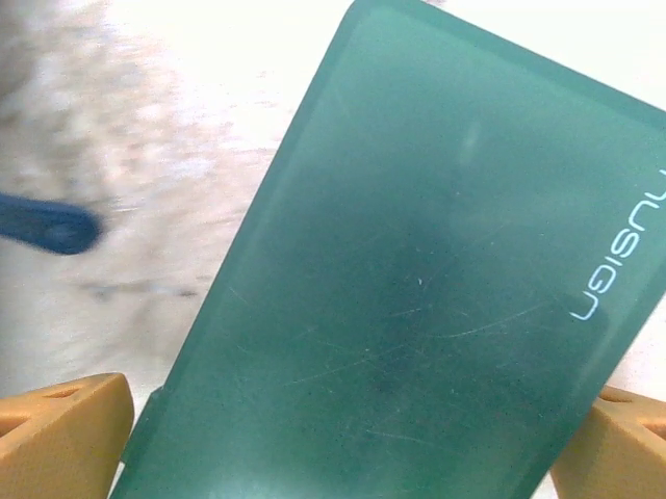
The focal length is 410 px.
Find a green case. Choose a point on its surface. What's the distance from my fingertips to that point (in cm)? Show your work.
Where the fingertips would meet: at (333, 394), depth: about 9.4 cm
Green case: at (416, 270), depth: about 7.0 cm
Ahead = object depth - fingertip depth = 7.0 - 9.4 = -2.4 cm
Right of the fingertips: about 1.4 cm
Down from the fingertips: about -3.0 cm
Distance = sqrt(ahead^2 + right^2 + down^2) = sqrt((-2.4)^2 + 1.4^2 + (-3.0)^2) = 4.1 cm
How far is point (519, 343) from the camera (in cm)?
7.0
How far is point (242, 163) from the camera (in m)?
0.10
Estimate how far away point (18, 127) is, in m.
0.11
